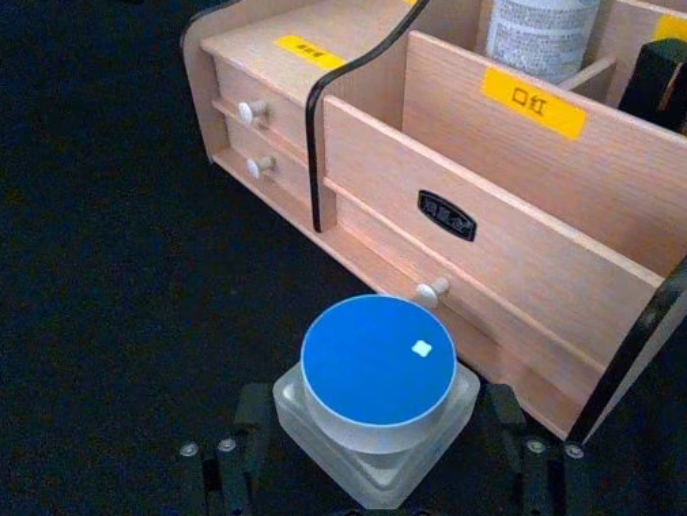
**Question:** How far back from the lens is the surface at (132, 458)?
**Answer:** 0.222 meters

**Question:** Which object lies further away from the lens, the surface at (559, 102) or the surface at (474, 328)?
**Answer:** the surface at (474, 328)

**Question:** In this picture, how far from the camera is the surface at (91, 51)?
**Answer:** 0.488 meters

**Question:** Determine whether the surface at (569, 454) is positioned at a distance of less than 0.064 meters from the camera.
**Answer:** no

